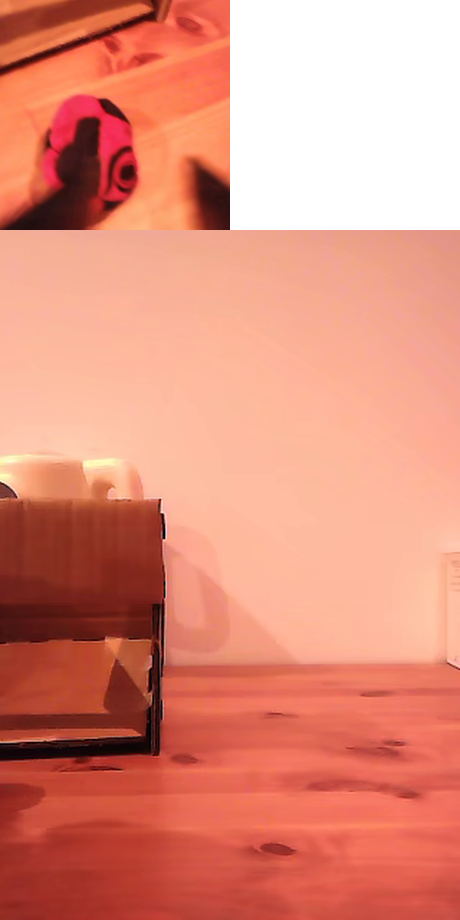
**Question:** depth of the spot at (182,31)
Give it in millimeters. Tell me briefly.
**Answer:** Measured from the camera, the spot at (182,31) is 288 mm away.

**Question:** depth of the spot at (64,11)
Give it in millimeters. Tell me briefly.
**Answer:** Measured from the camera, the spot at (64,11) is 254 mm away.

**Question:** depth of the spot at (191,223)
Give it in millimeters. Tell me briefly.
**Answer:** Measured from the camera, the spot at (191,223) is 211 mm away.

**Question:** depth of the spot at (161,74)
Give it in millimeters. Tell me briefly.
**Answer:** Measured from the camera, the spot at (161,74) is 262 mm away.

**Question:** depth of the spot at (129,100)
Give it in millimeters. Tell me briefly.
**Answer:** Measured from the camera, the spot at (129,100) is 247 mm away.

**Question:** depth of the spot at (183,159)
Give it in millimeters. Tell me briefly.
**Answer:** Measured from the camera, the spot at (183,159) is 230 mm away.

**Question:** In this picture, how far from the camera is the spot at (87,61) (millimeters)? Tell me briefly.
**Answer:** Along the camera's viewing axis, the spot at (87,61) is 258 mm out.

